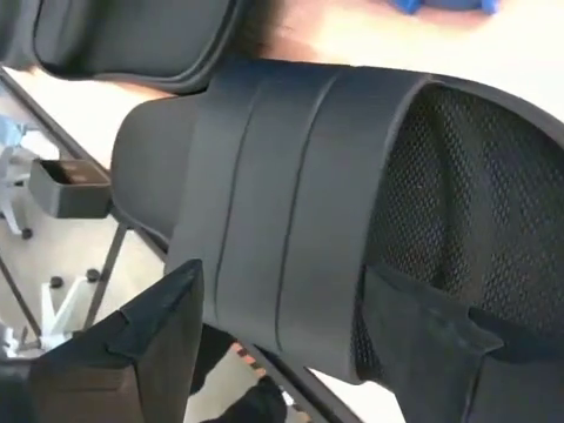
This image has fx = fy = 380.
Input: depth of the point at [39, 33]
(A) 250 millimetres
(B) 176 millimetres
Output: (A) 250 millimetres
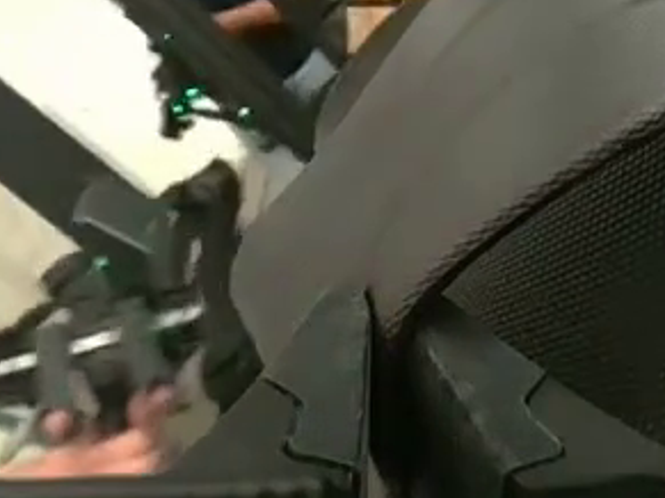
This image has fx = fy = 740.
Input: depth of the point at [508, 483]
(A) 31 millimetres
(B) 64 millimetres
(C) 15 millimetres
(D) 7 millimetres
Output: (B) 64 millimetres
